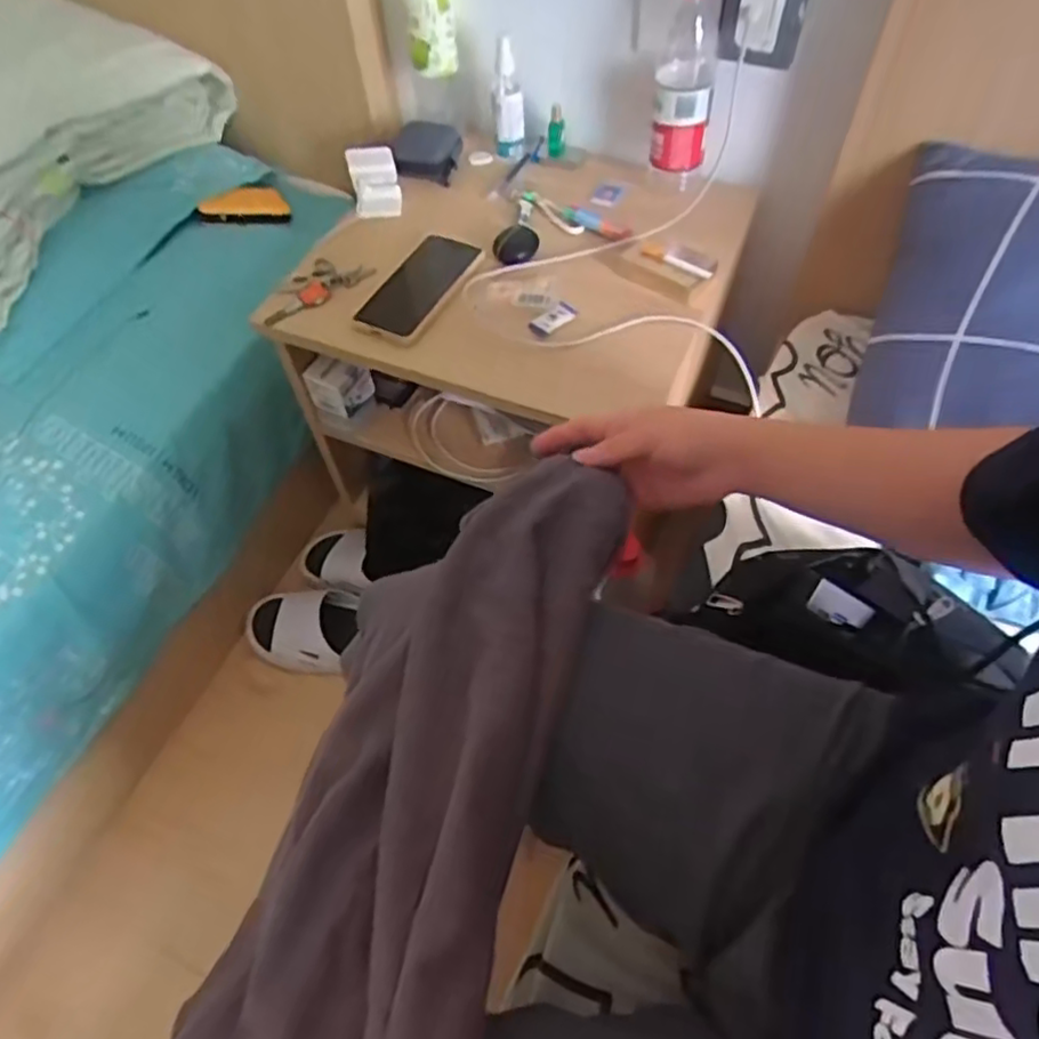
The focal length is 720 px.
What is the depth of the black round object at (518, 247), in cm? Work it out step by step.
Edges: (492, 245), (539, 244)
Actual span ≈ 5.2 cm
Apparent span = sqrt((539 - 492)^2 + (245 - 244)^2) = 47 px
Distance = focal length * actual span / apparent span = 720 * 5.2 / 47 = 79.7 cm
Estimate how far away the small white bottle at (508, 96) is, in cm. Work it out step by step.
Edges: (503, 35), (513, 156)
Actual span ≈ 14.6 cm
Apparent span = sqrt((513 - 503)^2 + (156 - 35)^2) = 121 px
Distance = focal length * actual span / apparent span = 720 * 14.6 / 121 = 86.9 cm
